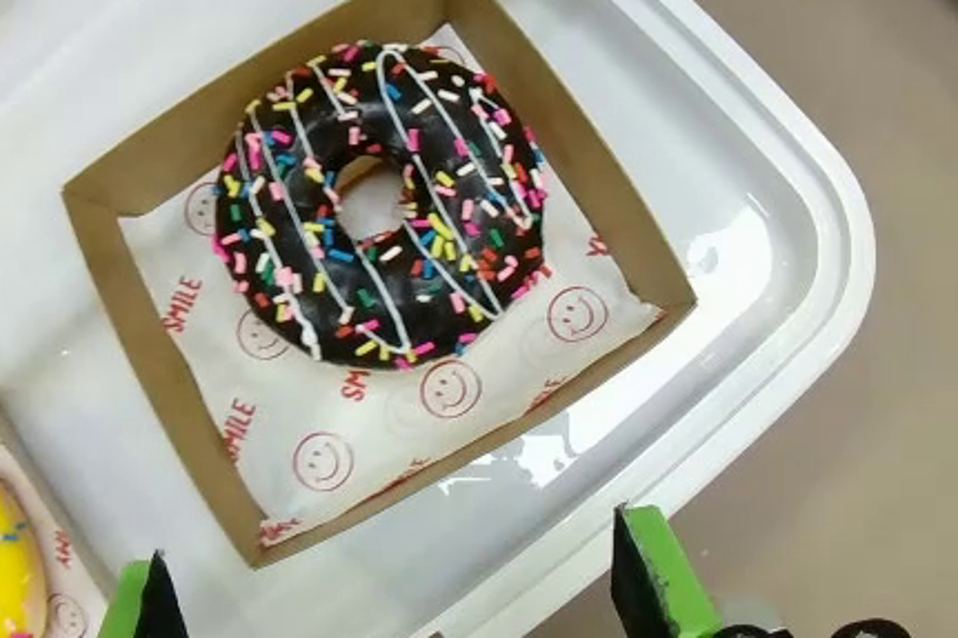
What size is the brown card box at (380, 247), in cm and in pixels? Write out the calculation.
Actual span ≈ 14.9 cm
Edge pixels: (142, 388), (590, 125)
Span in pixels = √((590 − 142)² + (388 − 125)²) = 519 px
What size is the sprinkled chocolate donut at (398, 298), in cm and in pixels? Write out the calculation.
Actual span ≈ 9.0 cm
Edge pixels: (216, 205), (541, 205)
Span in pixels = 541 − 216 = 325 px
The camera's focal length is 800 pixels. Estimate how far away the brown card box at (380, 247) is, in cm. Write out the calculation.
Depth = focal length × actual span / span in pixels = 800 × 14.9 / 519 = 23.0 cm
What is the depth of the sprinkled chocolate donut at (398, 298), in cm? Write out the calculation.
Depth = focal length × actual span / span in pixels = 800 × 9.0 / 325 = 22.2 cm
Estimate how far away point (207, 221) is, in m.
0.253
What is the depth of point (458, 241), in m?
0.208
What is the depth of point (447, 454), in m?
0.227
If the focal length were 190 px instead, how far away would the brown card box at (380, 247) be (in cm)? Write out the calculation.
Depth = focal length × actual span / span in pixels = 190 × 14.9 / 519 = 5.5 cm
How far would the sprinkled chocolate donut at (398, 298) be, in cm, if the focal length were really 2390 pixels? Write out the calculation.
Depth = focal length × actual span / span in pixels = 2390 × 9.0 / 325 = 66.2 cm
